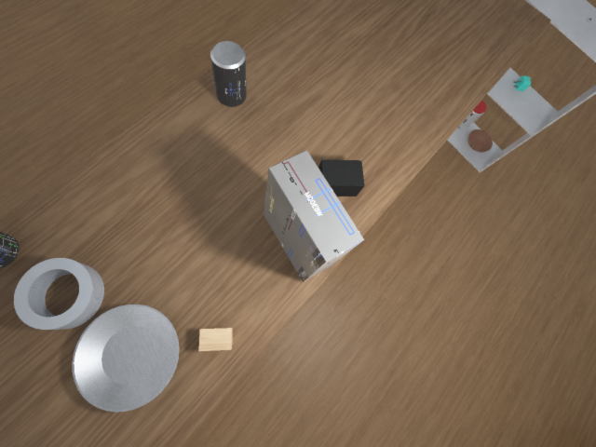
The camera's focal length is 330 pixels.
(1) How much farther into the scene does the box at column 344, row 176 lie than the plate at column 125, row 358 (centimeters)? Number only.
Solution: 9.9
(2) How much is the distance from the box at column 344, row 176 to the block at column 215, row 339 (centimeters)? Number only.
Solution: 38.3
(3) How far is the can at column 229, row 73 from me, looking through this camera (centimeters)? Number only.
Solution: 63.3
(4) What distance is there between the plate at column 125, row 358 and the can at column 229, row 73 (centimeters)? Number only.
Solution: 54.4
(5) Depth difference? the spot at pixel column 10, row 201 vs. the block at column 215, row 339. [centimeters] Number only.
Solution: 65.3
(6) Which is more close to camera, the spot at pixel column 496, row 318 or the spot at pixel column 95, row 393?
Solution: spot at pixel column 95, row 393
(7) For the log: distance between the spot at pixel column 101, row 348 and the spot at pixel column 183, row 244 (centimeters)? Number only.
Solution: 21.7
